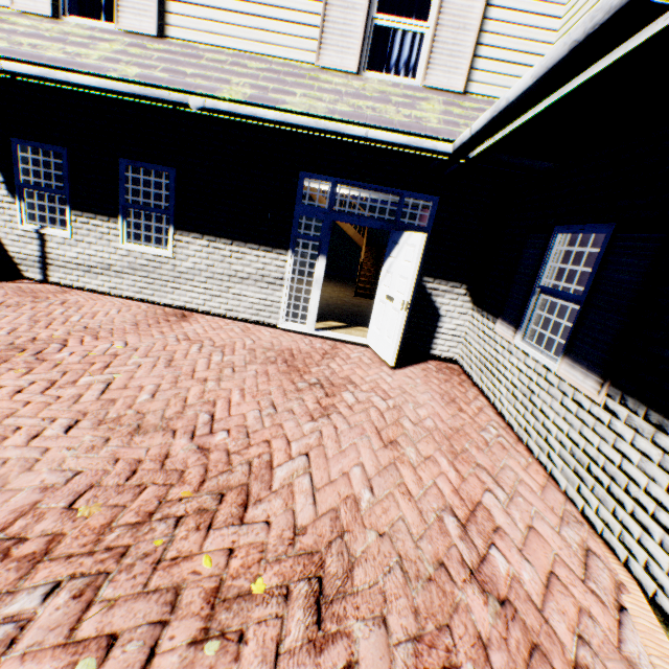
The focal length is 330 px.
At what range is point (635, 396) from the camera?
2.72m

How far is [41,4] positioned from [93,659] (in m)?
8.60

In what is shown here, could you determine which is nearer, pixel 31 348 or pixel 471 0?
pixel 31 348

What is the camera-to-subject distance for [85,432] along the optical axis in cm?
285

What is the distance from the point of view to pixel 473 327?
6246 mm

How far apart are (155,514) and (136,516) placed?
11cm

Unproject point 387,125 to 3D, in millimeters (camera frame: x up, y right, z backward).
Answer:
(2876, 728, -4613)

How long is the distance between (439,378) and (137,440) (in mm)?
4656

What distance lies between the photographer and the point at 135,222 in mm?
6738

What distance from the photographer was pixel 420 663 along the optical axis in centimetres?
172

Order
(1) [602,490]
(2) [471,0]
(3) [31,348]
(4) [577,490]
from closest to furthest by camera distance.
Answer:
1. (1) [602,490]
2. (4) [577,490]
3. (3) [31,348]
4. (2) [471,0]

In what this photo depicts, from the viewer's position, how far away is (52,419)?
9.55 feet

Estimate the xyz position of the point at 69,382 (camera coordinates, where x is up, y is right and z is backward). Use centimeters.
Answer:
(-50, -280, -354)

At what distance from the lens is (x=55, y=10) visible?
5.50m

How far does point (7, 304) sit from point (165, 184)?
3294 millimetres

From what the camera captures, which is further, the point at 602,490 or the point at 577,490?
the point at 577,490

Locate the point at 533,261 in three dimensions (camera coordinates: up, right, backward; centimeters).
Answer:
(99, 272, -457)

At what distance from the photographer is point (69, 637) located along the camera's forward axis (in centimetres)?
152

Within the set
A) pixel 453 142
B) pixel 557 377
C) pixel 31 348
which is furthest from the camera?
pixel 453 142

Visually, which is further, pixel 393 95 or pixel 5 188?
pixel 5 188

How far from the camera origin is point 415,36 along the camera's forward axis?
5.68m

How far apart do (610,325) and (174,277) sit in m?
6.83

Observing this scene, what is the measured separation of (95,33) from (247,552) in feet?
25.3
